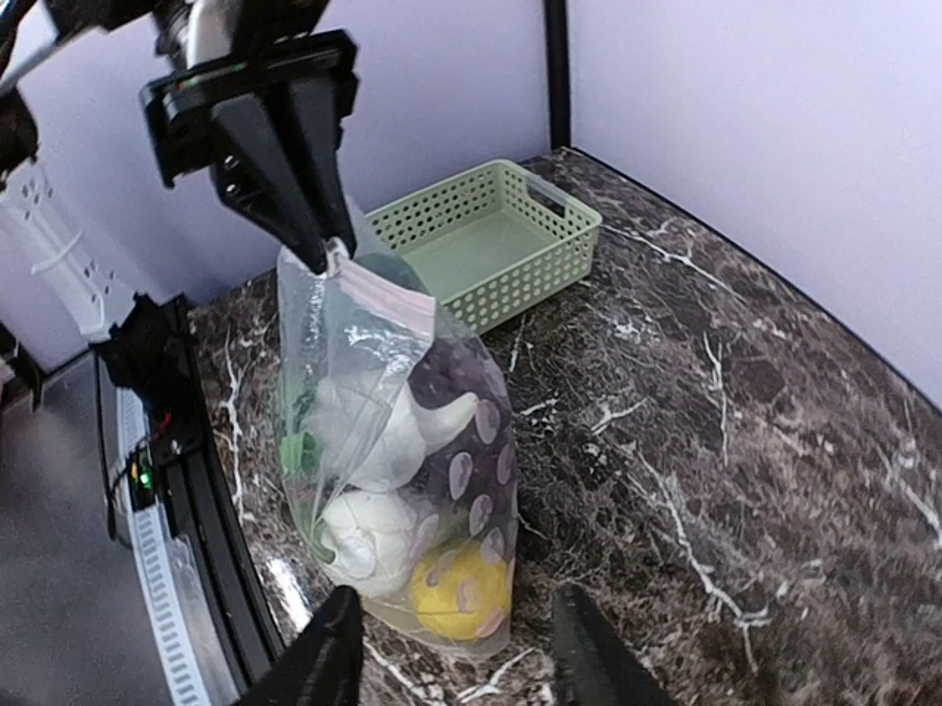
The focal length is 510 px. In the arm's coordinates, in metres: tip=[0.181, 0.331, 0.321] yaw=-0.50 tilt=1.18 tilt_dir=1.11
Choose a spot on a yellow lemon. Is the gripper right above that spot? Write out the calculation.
Yellow lemon: at (459, 589)
Spot straight below the gripper: (503, 693)
Error right in the image ≈ -0.021 m
Error up in the image ≈ 0.059 m
Image right, in the arm's axes = (cos(yaw), sin(yaw)) = (cos(-0.50), sin(-0.50)) = (0.878, -0.479)
Image up, in the arm's axes = (-sin(yaw), cos(yaw)) = (0.479, 0.878)
Move = error right × image right + error up × image up = -0.021 × (0.878, -0.479) + 0.059 × (0.479, 0.878) = (0.010, 0.062) m
New position = tip + move = (0.181, 0.331) + (0.010, 0.062) = (0.191, 0.393) m
Distance to move = √(0.010² + 0.062²) = 0.063 m
Lined up (within 0.02 m)? 0.063 ≥ 0.02, so no
